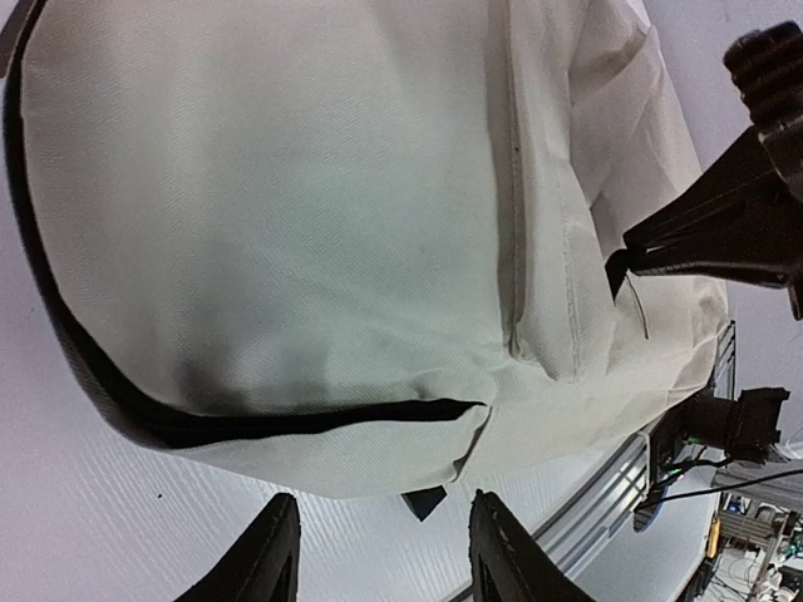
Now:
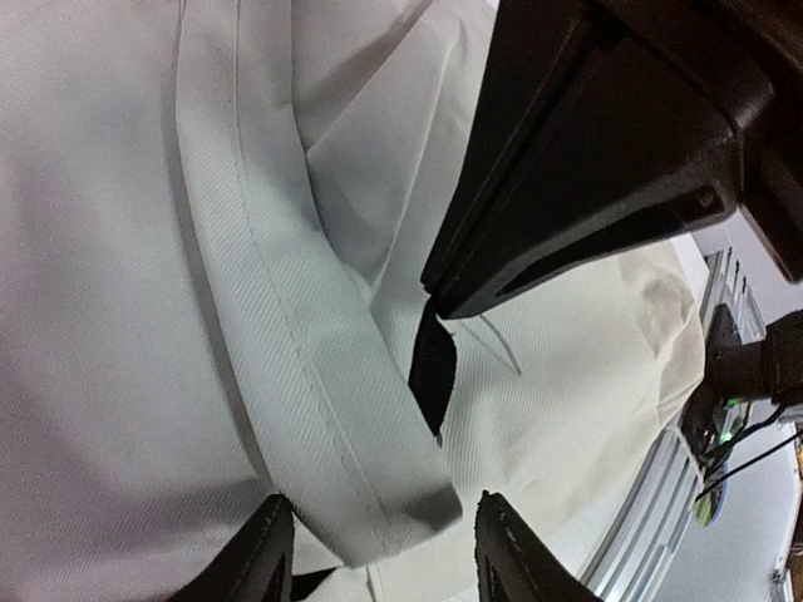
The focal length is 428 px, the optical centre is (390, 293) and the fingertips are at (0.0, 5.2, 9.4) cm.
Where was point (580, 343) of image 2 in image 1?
[661, 311]
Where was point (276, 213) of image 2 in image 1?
[558, 138]
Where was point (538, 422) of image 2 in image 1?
[631, 344]
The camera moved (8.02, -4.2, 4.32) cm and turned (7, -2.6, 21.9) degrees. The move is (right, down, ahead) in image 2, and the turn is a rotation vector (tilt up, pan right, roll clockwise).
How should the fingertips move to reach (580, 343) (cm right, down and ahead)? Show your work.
In image 1: (661, 311)
Lens distortion: too large to triangulate
Depth ≈ 14.5 cm
Right of the camera ≈ 6.9 cm
Down from the camera ≈ 1.8 cm
Offset = (right, down, depth) - fingertips = (6.9, 1.8, 14.5) - (0.0, 5.2, 9.4) = (6.9, -3.4, 5.1) cm
Between the fingers? no
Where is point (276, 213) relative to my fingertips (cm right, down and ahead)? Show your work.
In image 1: (558, 138)
Lens distortion: large, but it has little effect on this depth
Without the rotation = (558, 138) rotated by (-7, 2.6, -21.9) degrees = (514, 139)
Parallax in x = 514 - 276 = 238 px
Pixels from centre = 514 - 390 = 124 px
Depth = (focal length · move right - pixels from centre · move ahead) / parallax = (428 · 8.02 - 124 · 4.32) / 238 = (3432.56 - 535.68) / 238 = 2896.88 / 238 = 12.2 cm
Right of the camera ≈ -3.4 cm
Down from the camera ≈ -2.3 cm
Offset = (right, down, depth) - fingertips = (-3.4, -2.3, 12.2) - (0.0, 5.2, 9.4) = (-3.4, -7.5, 2.8) cm
Between the fingers? no
